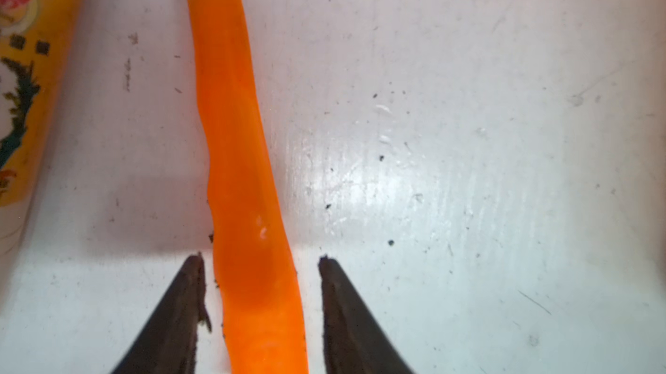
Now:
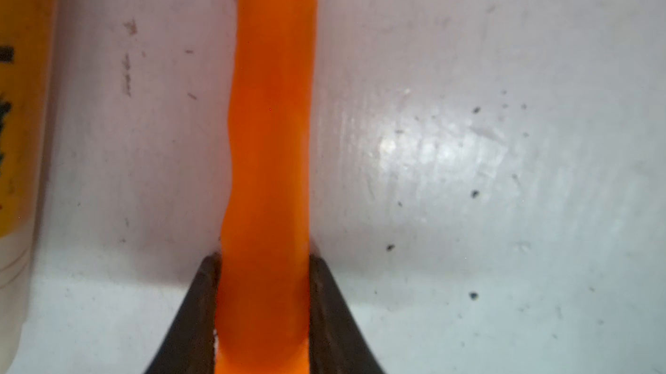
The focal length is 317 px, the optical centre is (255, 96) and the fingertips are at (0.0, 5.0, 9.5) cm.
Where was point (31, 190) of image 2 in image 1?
[33, 172]
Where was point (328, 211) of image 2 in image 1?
[281, 180]
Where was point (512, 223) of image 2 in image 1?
[408, 179]
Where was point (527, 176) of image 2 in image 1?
[413, 142]
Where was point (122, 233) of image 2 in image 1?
[112, 213]
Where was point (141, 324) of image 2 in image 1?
[122, 305]
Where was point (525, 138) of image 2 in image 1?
[407, 115]
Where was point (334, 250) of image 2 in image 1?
[288, 212]
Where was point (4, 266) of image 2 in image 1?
[5, 234]
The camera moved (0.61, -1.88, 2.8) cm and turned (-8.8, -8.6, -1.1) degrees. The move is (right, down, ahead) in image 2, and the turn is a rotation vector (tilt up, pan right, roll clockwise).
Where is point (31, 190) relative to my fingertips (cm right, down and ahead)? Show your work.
In image 1: (33, 172)
Lens distortion: small
Without the rotation = (33, 172) rotated by (8.8, 8.6, 1.1) degrees = (101, 114)
Disparity in y = 114 - 190 = -76 px
Pixels from centre = 114 - 96 = 18 px
Depth = (focal length * move down - pixels from centre * move ahead) / disparity = (317 * (-1.88) - 18 * 2.8) / (-76) = (-595.96 - 50.4) / (-76) = -646.36 / (-76) = 8.5 cm
Right of the camera = (x - centre x) * depth / focal length = (31 - 255) * 8.5 / 317 = -6.0 cm
Down from the camera = (y - centre y) * depth / focal length = (190 - 96) * 8.5 / 317 = 2.5 cm
Offset = (right, down, depth) - fingertips = (-6.0, 2.5, 8.5) - (0.0, 5.0, 9.5) = (-6.0, -2.5, -1.0) cm
Would closing now pinch that exact spot? no
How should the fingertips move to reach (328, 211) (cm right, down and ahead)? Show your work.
In image 1: (281, 180)
Lens distortion: small
Without the rotation = (281, 180) rotated by (8.8, 8.6, 1.1) degrees = (327, 132)
Disparity in y = 132 - 211 = -79 px
Pixels from centre = 132 - 96 = 36 px
Depth = (focal length * move down - pixels from centre * move ahead) / disparity = (317 * (-1.88) - 36 * 2.8) / (-79) = (-595.96 - 100.8) / (-79) = -696.76 / (-79) = 8.8 cm
Right of the camera ≈ 2.0 cm
Down from the camera ≈ 3.0 cm
Offset = (right, down, depth) - fingertips = (2.0, 3.0, 8.8) - (0.0, 5.0, 9.5) = (2.0, -2.0, -0.7) cm
Would closing now pinch that exact spot? no
